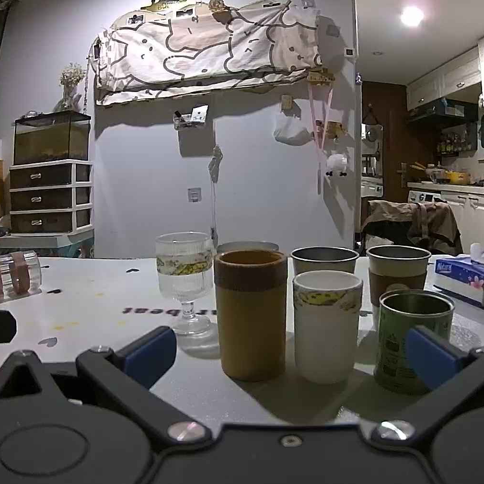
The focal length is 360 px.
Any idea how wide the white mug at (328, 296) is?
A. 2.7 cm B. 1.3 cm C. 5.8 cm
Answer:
C
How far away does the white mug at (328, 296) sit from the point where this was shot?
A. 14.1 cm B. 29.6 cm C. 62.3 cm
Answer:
B
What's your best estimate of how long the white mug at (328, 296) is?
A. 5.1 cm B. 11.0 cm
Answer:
B
